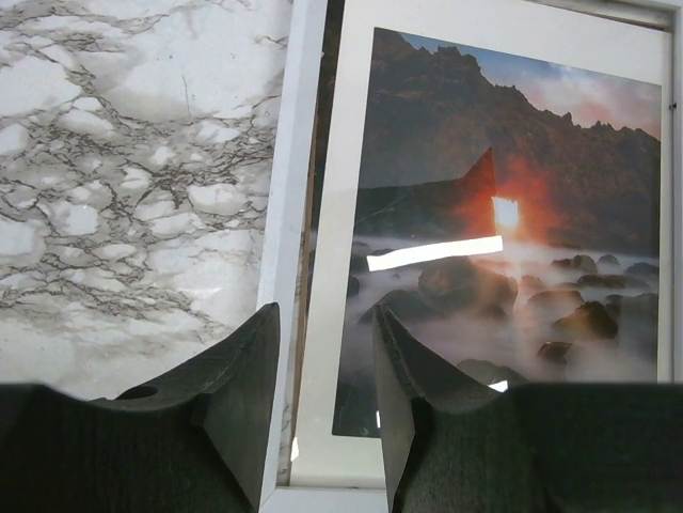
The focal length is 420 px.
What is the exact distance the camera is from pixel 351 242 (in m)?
0.30

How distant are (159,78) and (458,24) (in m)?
0.23

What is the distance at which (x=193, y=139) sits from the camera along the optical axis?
0.30 m

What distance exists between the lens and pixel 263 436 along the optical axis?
0.377 feet

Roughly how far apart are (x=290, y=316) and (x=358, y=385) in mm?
67

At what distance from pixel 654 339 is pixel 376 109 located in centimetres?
28.7

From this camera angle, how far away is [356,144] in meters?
0.31

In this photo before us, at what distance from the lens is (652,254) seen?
339 mm

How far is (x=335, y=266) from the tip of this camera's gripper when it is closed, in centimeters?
15.1

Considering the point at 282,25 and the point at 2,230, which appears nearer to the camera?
the point at 2,230

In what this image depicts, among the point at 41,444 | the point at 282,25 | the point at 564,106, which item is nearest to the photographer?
the point at 41,444

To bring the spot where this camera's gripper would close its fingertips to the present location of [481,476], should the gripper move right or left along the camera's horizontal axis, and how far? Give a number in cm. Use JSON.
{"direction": "right", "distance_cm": 2.1}

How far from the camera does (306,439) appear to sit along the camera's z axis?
28.7 centimetres

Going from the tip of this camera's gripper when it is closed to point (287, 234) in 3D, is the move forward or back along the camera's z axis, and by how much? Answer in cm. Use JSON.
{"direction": "forward", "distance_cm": 14.9}

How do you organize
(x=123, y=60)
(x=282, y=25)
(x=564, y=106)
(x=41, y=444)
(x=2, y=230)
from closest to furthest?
(x=41, y=444) < (x=2, y=230) < (x=123, y=60) < (x=282, y=25) < (x=564, y=106)

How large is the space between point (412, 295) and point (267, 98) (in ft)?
0.59

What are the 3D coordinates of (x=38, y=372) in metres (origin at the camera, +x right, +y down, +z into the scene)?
(-0.197, 0.071, 0.266)

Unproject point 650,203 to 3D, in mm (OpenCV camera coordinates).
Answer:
(254, -48, 344)

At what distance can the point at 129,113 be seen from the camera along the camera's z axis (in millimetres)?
291

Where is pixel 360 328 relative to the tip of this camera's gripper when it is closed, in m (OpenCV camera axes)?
(0.017, 0.029, 0.149)

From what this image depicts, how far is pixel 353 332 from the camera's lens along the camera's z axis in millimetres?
297

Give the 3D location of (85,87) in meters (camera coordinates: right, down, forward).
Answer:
(-0.181, -0.121, 0.288)

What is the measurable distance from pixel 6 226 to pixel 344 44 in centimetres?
26.8

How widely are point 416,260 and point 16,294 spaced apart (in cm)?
27.0

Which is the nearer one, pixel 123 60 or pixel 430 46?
pixel 123 60

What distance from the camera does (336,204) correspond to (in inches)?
11.99

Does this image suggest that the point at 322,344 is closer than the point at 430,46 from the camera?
Yes
